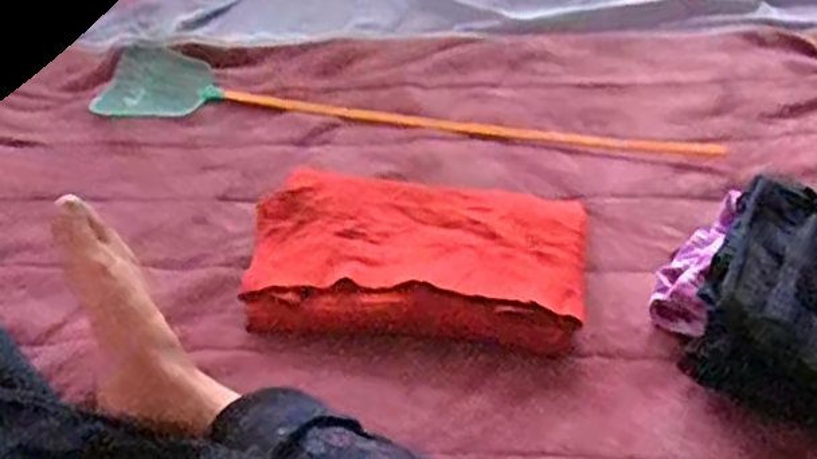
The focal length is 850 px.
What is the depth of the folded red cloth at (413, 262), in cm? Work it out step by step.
Opposite edges: (254, 249), (584, 273)
Real span ≈ 32.0 cm
Span in pixels = sqrt((584 - 254)^2 + (273 - 249)^2) = 331 px
Distance from the camera = focal length * real span / span in pixels = 850 * 32.0 / 331 = 82.2 cm
